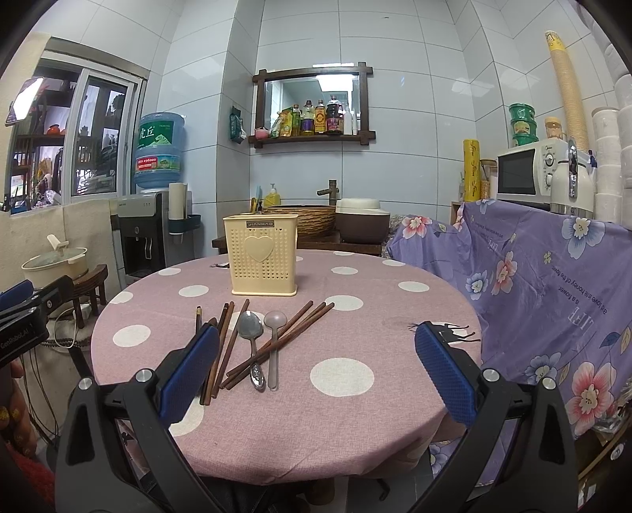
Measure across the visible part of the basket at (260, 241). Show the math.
True size: about 13.2 cm
Edge pixels: (228, 254), (295, 255)
Size in pixels = sqrt((295 - 228)^2 + (255 - 254)^2) = 67 px
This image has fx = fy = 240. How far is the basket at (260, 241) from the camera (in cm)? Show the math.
Distance = focal length * true size / size in pixels = 240 * 13.2 / 67 = 47.3 cm
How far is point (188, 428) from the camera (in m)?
0.15
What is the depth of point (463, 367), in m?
0.07
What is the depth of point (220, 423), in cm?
16.9
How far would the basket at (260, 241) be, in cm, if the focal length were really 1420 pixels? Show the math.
Distance = focal length * true size / size in pixels = 1420 * 13.2 / 67 = 279.8 cm
